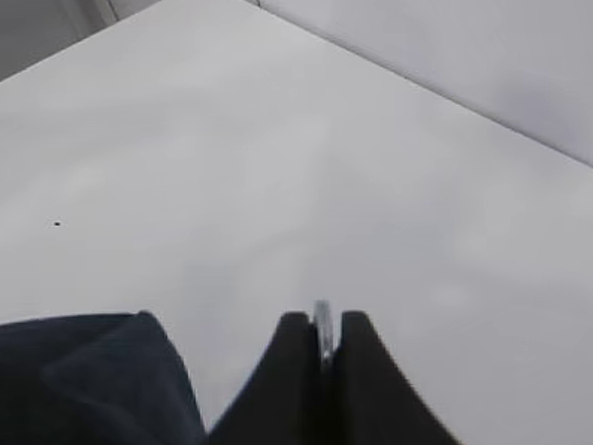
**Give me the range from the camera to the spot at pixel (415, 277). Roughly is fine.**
40 centimeters

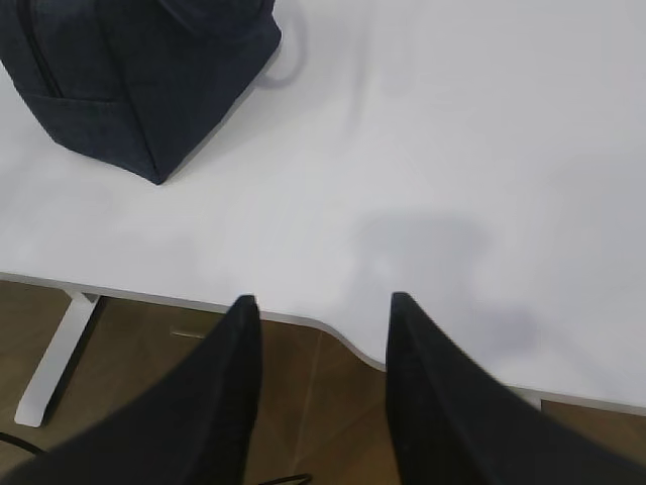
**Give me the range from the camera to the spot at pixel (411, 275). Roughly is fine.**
38 centimeters

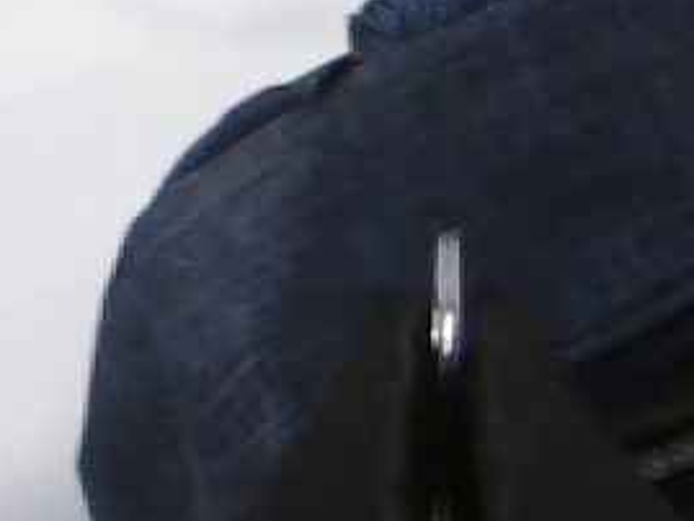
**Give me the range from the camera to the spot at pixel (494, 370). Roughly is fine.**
10 centimeters

